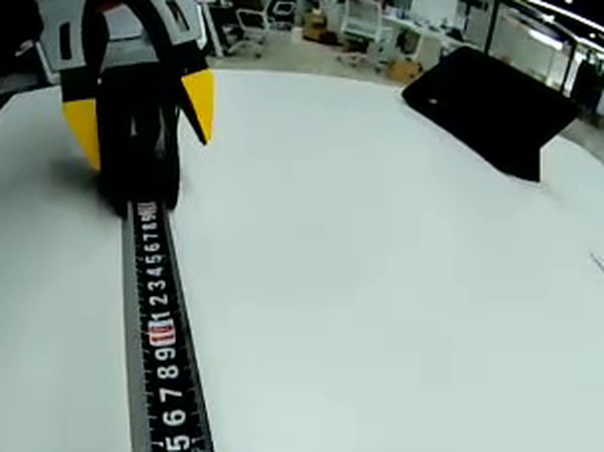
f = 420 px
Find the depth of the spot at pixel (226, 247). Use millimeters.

225 millimeters.

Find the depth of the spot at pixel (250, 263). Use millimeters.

217 millimeters.

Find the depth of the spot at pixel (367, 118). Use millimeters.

456 millimeters.

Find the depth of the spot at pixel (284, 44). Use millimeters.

4304 millimeters.

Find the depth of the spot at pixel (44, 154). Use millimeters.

308 millimeters.

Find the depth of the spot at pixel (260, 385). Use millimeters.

157 millimeters.

